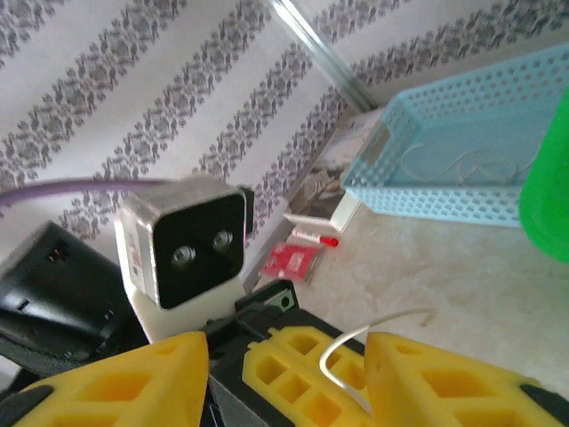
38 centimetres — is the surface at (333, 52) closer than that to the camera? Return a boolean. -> False
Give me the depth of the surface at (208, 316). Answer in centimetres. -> 16.1 centimetres.
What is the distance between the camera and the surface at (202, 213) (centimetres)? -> 12.9 centimetres.
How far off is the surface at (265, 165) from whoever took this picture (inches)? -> 31.0 inches.
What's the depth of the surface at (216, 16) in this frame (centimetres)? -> 69.2 centimetres.
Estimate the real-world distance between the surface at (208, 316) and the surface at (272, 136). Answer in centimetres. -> 66.3 centimetres.
